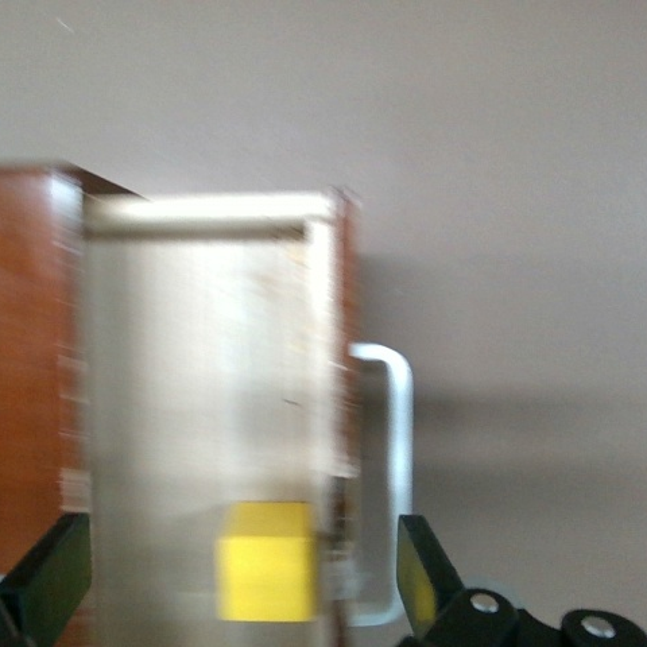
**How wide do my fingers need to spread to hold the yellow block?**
About 5.3 cm.

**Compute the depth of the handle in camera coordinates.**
About 44.3 cm.

